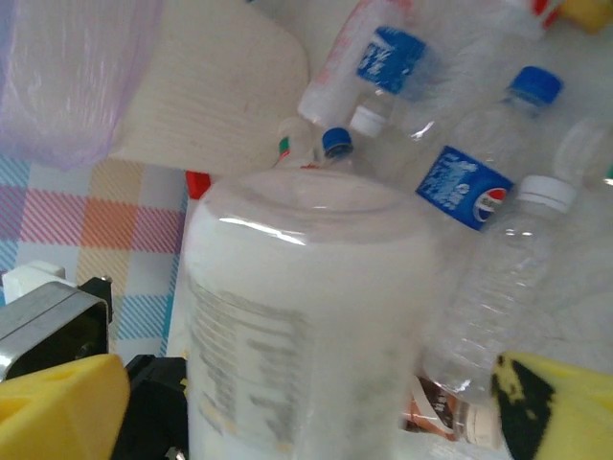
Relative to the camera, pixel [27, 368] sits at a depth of 4.5 in.
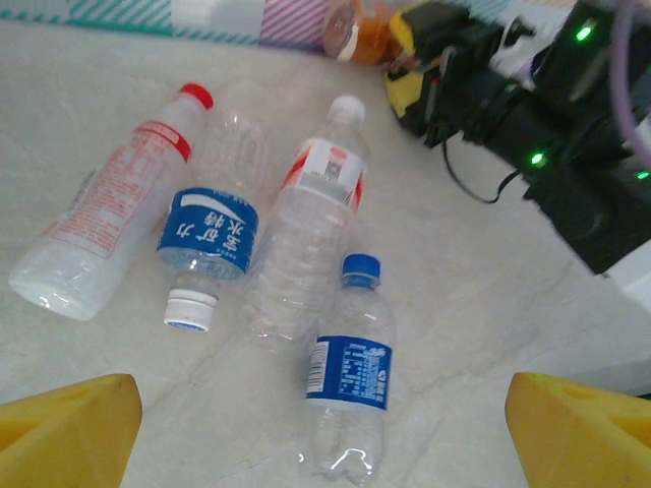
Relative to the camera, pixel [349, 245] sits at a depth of 13.9 in.
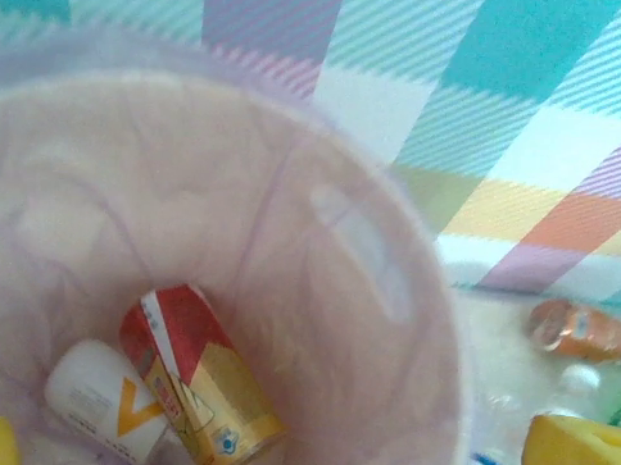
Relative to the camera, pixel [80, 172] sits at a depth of 11.0 in.
